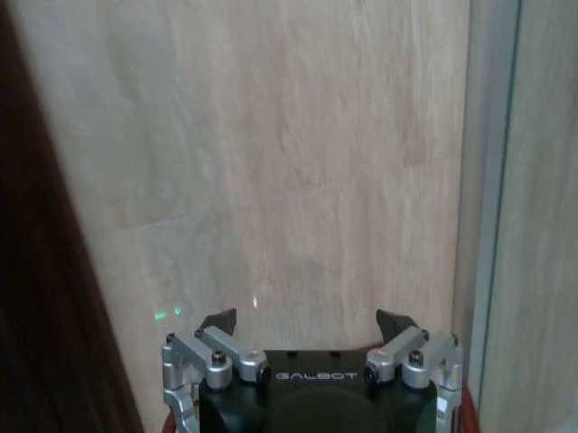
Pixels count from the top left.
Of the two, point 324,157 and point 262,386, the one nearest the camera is point 262,386.
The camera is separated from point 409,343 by 14.2 centimeters.
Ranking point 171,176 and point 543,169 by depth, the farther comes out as point 543,169.
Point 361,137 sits 33.7 centimeters from the camera.
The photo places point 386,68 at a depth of 32.2 centimeters.
